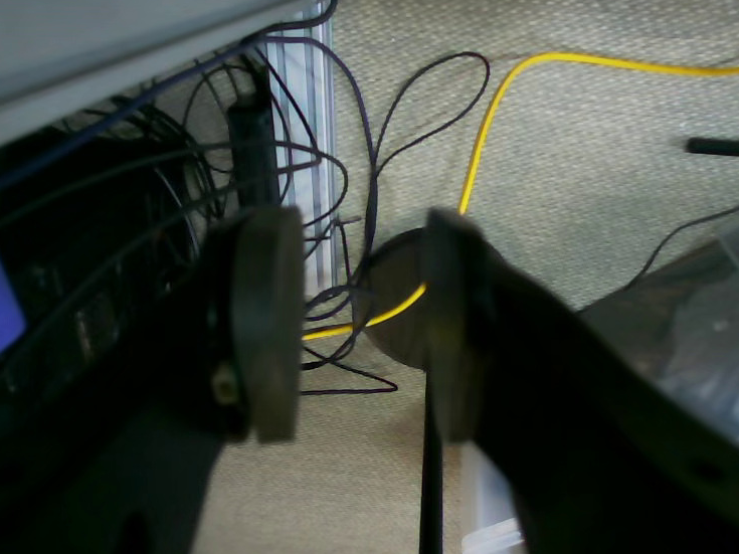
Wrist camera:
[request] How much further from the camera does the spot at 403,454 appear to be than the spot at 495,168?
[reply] 27.2 cm
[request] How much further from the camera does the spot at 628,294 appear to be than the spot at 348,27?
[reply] 10.8 cm
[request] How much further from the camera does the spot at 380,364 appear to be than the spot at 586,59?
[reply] 25.9 cm
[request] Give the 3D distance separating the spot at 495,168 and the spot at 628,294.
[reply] 23.8 cm
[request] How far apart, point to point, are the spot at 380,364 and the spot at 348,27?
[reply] 46.9 cm
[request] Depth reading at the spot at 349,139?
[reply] 65.3 cm
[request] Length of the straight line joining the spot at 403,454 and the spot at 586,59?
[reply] 65.5 cm
